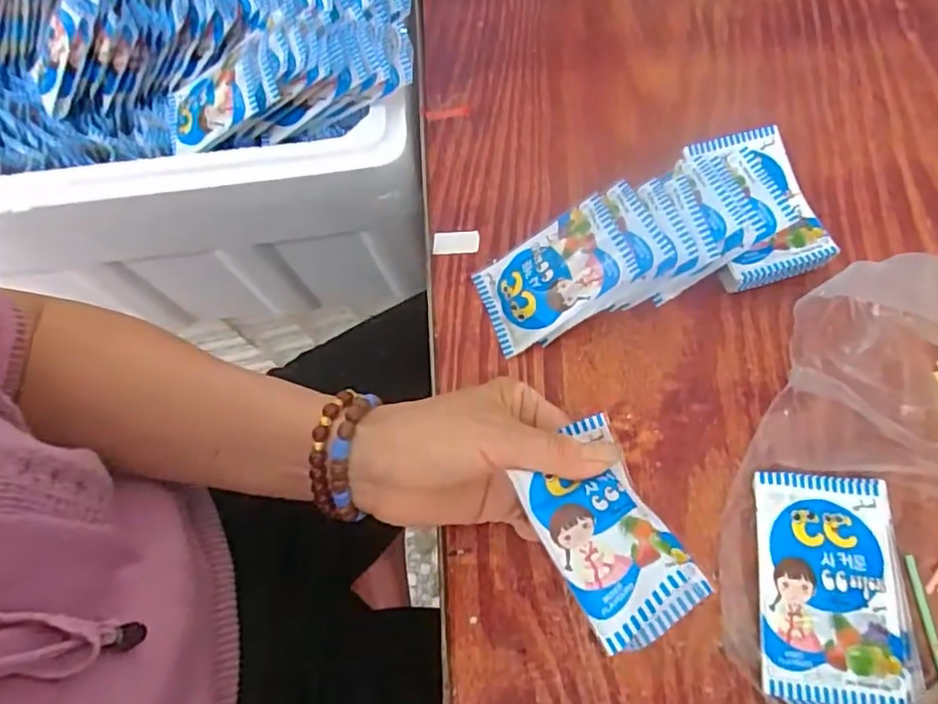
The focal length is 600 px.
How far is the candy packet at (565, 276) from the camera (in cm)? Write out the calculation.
Edge pixels: (489, 318), (625, 238)
Actual size ≈ 10.2 cm
Apparent size = sqrt((625 - 489)^2 + (318 - 238)^2) = 158 px
Depth = focal length * actual size / apparent size = 600 * 10.2 / 158 = 38.7 cm
